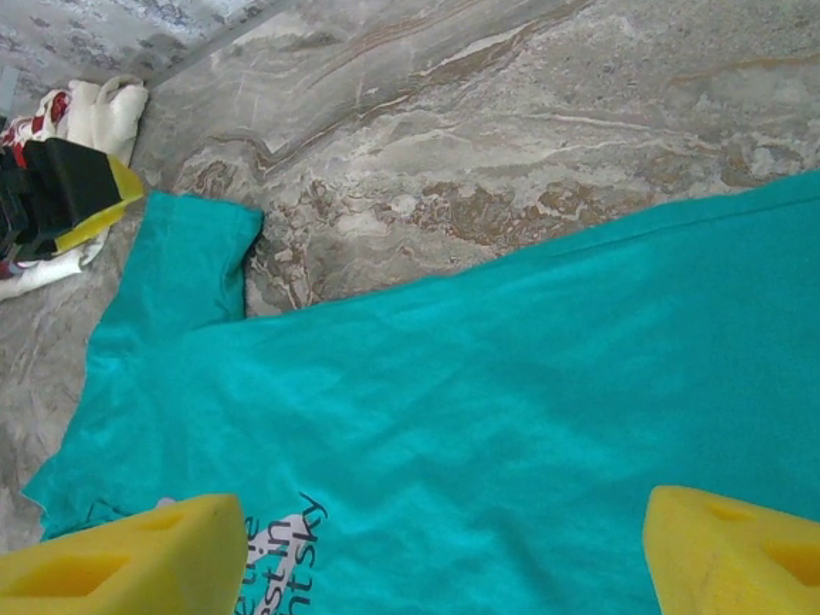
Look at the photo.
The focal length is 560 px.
Input: What forward distance along the gripper's axis separates the fingertips from the teal cloth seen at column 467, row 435 (cm)?
Output: 12.4
Input: Is the teal cloth on the gripper's line, within 4 cm? Yes or no?
Output: No
